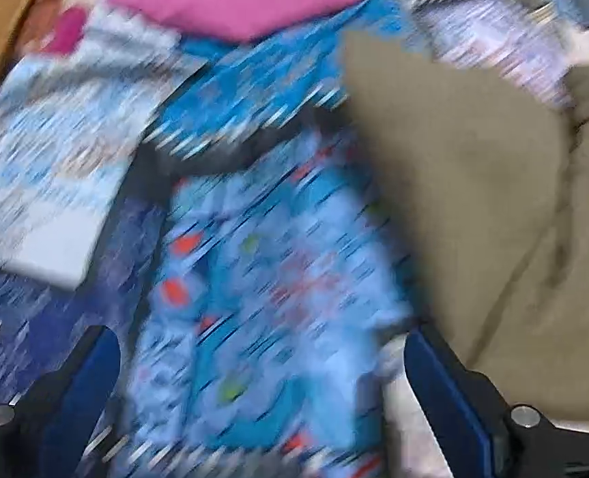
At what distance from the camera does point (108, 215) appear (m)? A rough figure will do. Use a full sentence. In this image, the depth of point (108, 215) is roughly 0.21 m.
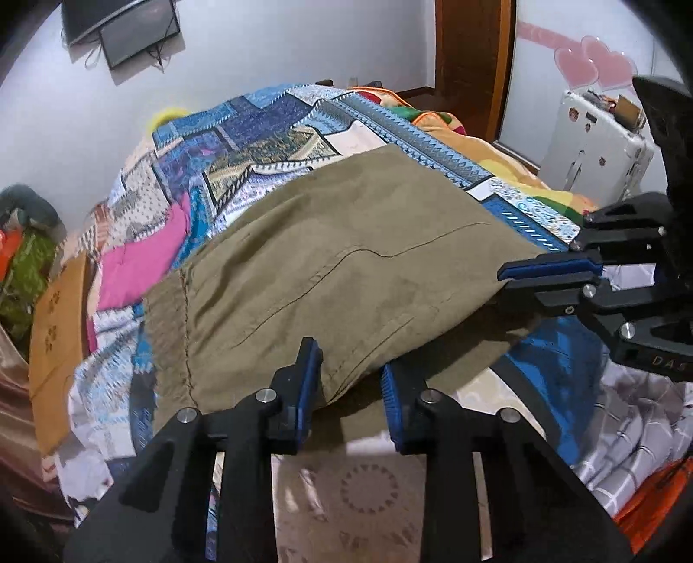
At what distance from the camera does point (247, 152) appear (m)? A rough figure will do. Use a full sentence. In this image, the depth of point (247, 152) is roughly 0.39 m.
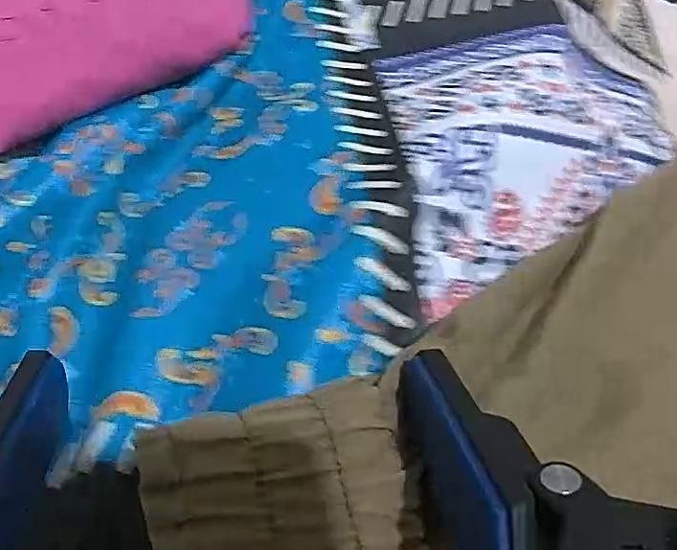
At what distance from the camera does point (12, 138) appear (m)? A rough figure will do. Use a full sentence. In this image, the depth of point (12, 138) is roughly 0.20 m.
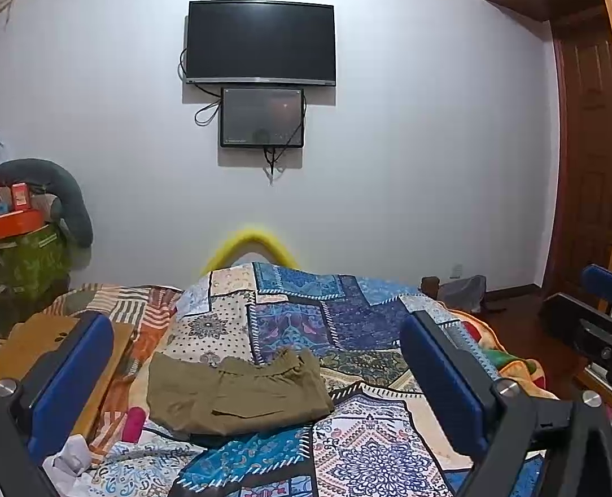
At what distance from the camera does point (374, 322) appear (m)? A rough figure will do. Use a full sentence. In this image, the depth of point (374, 322) is roughly 0.87 m.
